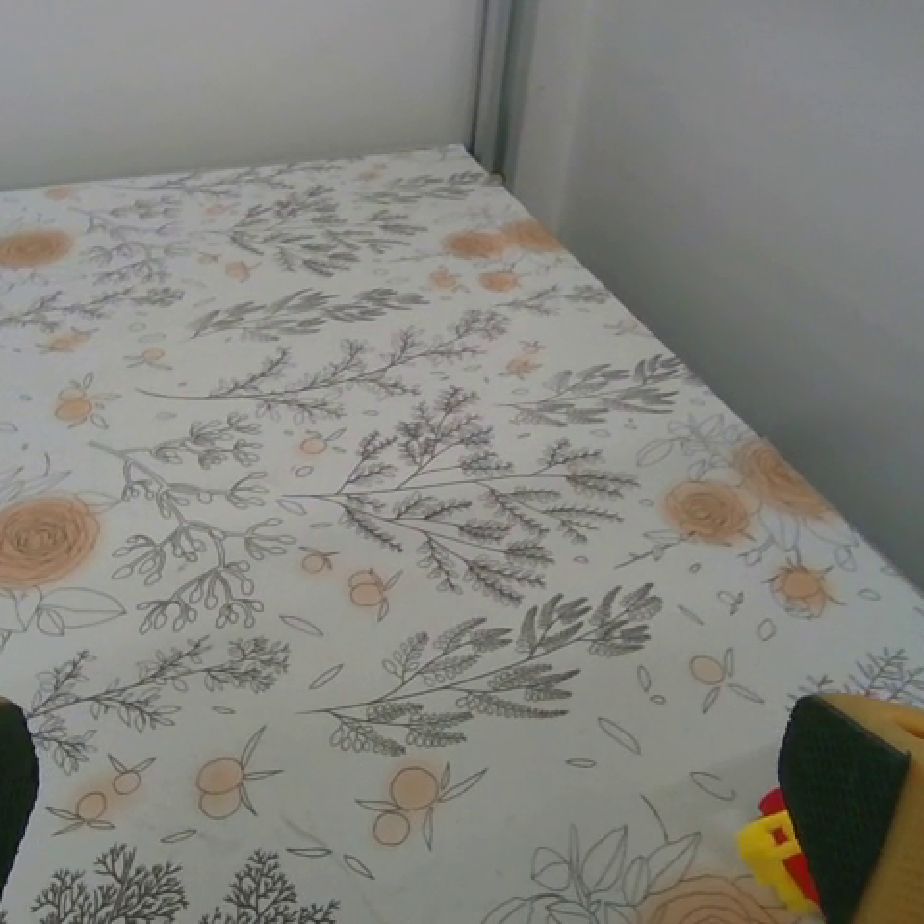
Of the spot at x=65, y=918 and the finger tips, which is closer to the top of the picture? the finger tips
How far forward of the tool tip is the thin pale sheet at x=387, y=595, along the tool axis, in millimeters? about 119 millimeters
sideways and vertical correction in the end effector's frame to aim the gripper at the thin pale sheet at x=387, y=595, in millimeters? left 6 millimeters, down 66 millimeters
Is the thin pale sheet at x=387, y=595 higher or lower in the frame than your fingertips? higher
